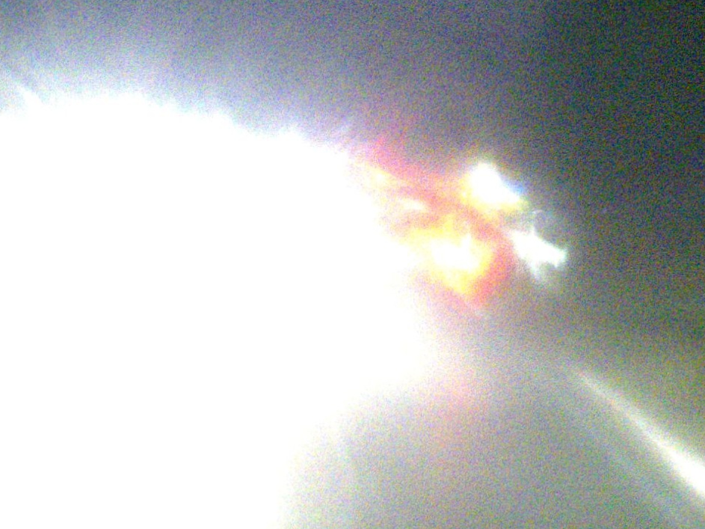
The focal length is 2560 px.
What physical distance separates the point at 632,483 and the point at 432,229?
1346 centimetres

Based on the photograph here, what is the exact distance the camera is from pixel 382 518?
38.7 feet

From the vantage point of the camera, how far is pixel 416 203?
88.9ft

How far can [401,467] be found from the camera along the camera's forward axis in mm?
14155

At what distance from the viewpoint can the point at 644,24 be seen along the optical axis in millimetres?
34973

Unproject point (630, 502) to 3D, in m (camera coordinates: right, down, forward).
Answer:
(1.41, 1.20, 12.98)

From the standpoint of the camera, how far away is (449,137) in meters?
27.1

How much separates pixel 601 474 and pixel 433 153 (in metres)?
13.4

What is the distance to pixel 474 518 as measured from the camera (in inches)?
466

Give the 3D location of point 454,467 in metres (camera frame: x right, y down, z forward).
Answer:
(0.59, 1.16, 14.76)

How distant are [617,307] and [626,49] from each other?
386 inches

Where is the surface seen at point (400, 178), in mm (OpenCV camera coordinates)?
(506, -906, 27251)

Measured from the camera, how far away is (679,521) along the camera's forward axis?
1221 centimetres

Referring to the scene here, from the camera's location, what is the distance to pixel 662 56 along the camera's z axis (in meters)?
34.3

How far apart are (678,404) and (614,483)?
2.88 metres

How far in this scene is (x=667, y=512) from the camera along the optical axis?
12800mm

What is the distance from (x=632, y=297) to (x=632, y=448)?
1453cm
